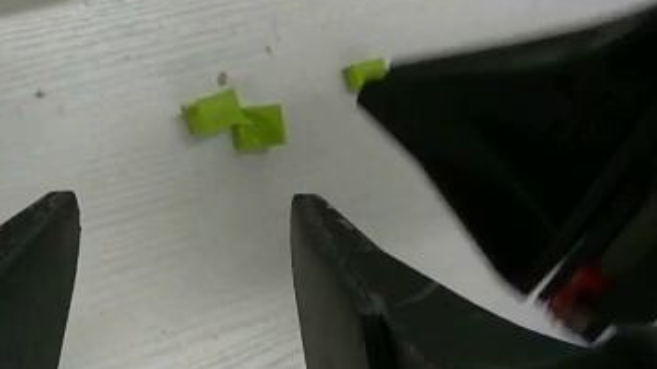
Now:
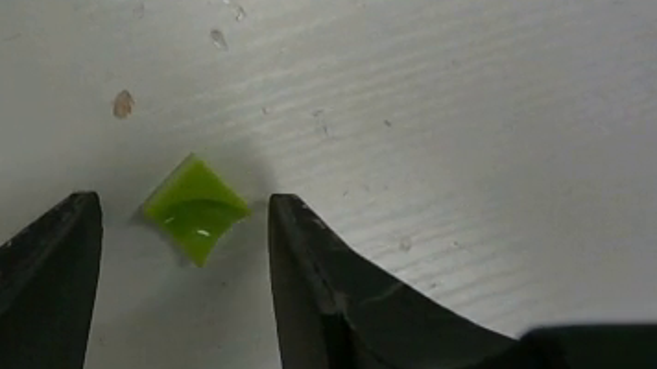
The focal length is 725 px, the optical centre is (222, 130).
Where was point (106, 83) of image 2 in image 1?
[214, 66]
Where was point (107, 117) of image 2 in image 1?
[214, 84]
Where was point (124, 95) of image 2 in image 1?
[223, 73]
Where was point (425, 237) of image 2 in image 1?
[365, 167]
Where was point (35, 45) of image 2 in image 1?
[181, 41]
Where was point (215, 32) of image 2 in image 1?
[268, 47]
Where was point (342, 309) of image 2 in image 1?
on the gripper
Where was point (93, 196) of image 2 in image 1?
on the gripper
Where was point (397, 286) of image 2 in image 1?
on the gripper
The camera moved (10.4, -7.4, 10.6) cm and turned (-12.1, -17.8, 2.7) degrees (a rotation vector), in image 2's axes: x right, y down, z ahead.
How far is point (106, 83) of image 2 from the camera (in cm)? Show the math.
In image 1: (214, 66)
Lens distortion: small
With the camera's turn undone = (214, 66) rotated by (12.1, 17.8, -2.7) degrees = (444, -107)
Shift in x = 444 - 106 = 338 px
Pixels from centre = 444 - 222 = 222 px
Depth = (focal length * move right - pixels from centre * move ahead) / shift = (725 * 10.4 - 222 * 10.6) / 338 = (7540 - 2353.2) / 338 = 5186.8 / 338 = 15.3 cm
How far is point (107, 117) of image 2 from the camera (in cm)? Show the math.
In image 1: (214, 84)
Lens distortion: small
With the camera's turn undone = (214, 84) rotated by (12.1, 17.8, -2.7) degrees = (445, -87)
Shift in x = 445 - 107 = 338 px
Pixels from centre = 445 - 222 = 223 px
Depth = (focal length * move right - pixels from centre * move ahead) / shift = (725 * 10.4 - 223 * 10.6) / 338 = (7540 - 2363.8) / 338 = 5176.2 / 338 = 15.3 cm
